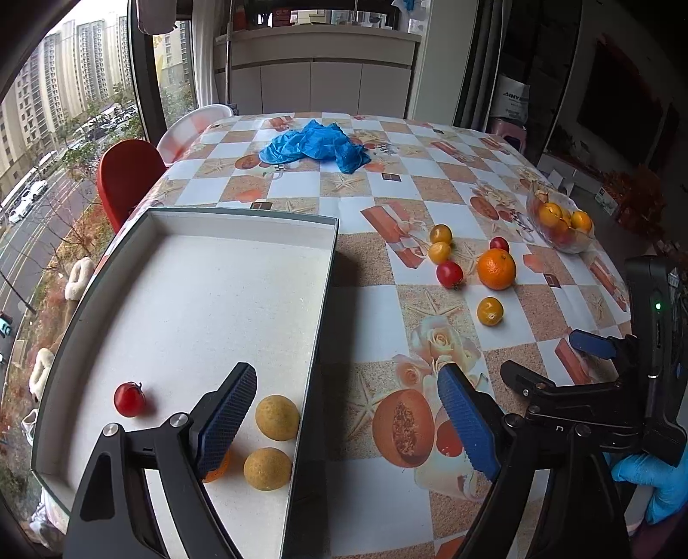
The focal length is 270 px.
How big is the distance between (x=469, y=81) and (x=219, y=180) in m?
1.568

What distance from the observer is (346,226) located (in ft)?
0.870

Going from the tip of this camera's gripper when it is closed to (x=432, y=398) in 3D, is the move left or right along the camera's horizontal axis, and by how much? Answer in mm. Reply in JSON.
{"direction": "right", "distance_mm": 60}

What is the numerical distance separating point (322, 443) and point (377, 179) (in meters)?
0.309

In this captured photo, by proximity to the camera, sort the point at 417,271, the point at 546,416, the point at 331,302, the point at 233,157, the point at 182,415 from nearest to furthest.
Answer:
the point at 182,415
the point at 546,416
the point at 331,302
the point at 417,271
the point at 233,157

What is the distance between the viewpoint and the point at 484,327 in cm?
20.3

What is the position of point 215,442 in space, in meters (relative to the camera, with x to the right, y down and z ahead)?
(-0.043, 0.049, 0.070)

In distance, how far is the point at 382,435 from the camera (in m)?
0.151

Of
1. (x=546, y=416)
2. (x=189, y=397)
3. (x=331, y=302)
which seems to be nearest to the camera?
(x=546, y=416)

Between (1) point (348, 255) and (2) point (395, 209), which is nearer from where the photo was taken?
(1) point (348, 255)

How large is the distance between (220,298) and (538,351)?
27.9 centimetres

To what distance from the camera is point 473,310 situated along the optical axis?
21.4 centimetres

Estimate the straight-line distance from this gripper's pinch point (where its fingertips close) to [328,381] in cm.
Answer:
4.9

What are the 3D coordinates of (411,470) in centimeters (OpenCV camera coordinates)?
(4.1, 11.1, 13.7)

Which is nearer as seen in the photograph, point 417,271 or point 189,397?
point 189,397

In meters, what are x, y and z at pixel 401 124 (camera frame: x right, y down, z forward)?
(0.124, -0.380, 0.501)

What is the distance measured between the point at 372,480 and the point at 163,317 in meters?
0.199

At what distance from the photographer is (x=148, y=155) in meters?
0.659

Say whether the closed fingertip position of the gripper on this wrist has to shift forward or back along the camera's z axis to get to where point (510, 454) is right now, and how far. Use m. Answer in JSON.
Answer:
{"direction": "back", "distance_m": 0.075}

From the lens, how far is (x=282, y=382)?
16.4 centimetres

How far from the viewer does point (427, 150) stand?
41.7cm

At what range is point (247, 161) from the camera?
350mm

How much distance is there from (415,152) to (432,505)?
1.563 ft

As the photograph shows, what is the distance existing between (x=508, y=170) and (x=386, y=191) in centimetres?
32.5

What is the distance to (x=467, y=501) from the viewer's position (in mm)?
121

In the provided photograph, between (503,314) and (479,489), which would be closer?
(479,489)

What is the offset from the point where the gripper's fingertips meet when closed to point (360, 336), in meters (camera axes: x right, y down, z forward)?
(0.011, -0.004, 0.062)
